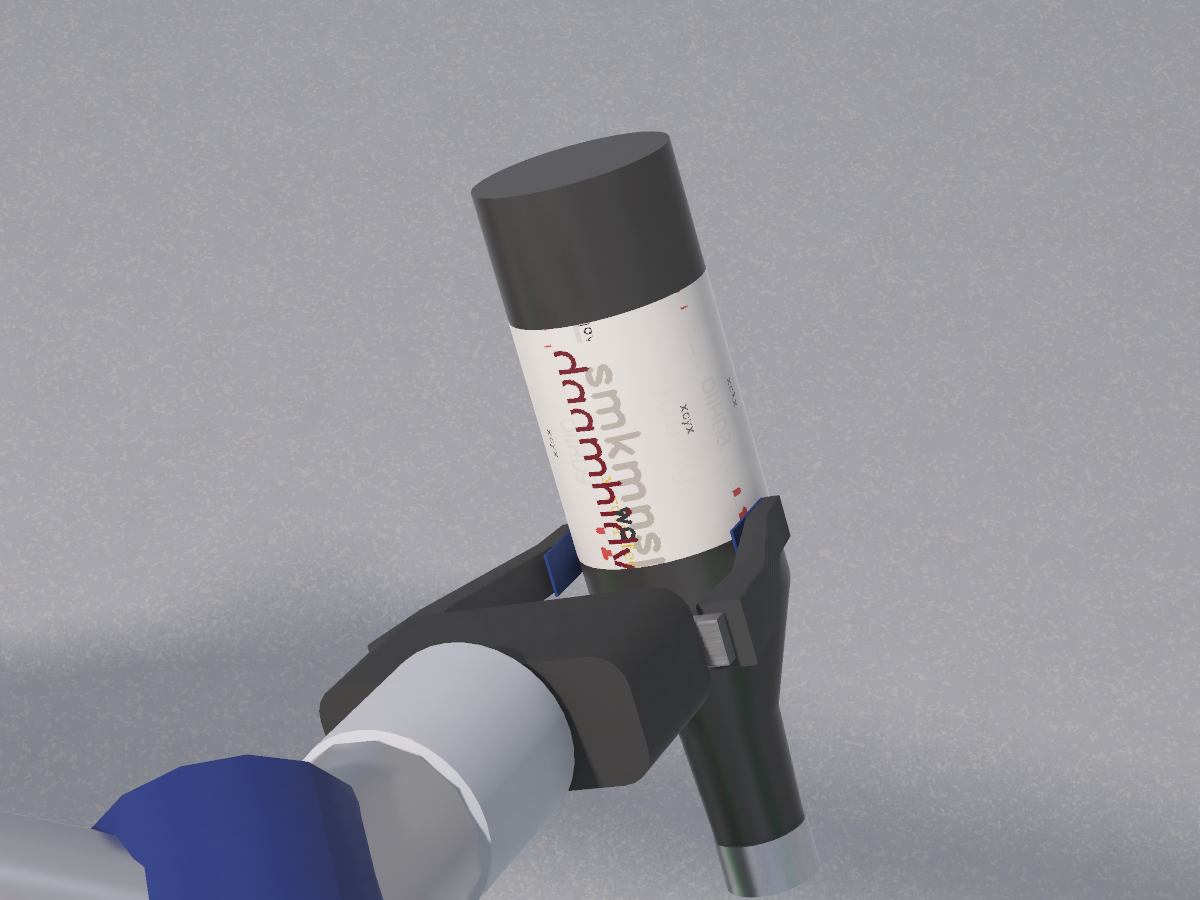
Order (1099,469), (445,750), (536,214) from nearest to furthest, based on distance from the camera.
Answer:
(445,750) < (536,214) < (1099,469)

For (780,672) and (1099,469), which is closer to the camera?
(780,672)

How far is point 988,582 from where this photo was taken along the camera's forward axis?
8.152ft

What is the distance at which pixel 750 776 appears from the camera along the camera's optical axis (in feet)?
3.173

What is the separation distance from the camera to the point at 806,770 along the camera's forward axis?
235.3cm

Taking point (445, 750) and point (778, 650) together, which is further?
point (778, 650)

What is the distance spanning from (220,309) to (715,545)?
1.779 metres

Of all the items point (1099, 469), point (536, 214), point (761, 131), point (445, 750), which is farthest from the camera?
point (761, 131)

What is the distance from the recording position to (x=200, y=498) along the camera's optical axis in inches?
99.38

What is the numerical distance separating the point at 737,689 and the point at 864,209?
6.092ft

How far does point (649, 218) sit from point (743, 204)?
73.91 inches

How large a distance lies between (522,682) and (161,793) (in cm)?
12.2

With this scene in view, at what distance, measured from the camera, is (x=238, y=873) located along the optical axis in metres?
0.709

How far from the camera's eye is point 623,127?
2.847 m

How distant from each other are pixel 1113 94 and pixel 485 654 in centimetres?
216.4

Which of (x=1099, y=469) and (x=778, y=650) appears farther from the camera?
(x=1099, y=469)

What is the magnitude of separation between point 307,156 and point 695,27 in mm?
393

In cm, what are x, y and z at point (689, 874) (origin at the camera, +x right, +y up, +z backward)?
(6.4, -30.2, -228.5)

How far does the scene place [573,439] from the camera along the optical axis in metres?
0.930

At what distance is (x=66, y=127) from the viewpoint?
2827 millimetres

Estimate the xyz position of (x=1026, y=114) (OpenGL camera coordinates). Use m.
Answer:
(0.382, 0.300, -2.874)

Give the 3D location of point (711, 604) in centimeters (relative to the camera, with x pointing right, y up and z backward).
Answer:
(3.0, -4.1, -86.0)

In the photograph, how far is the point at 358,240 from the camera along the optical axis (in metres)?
2.736
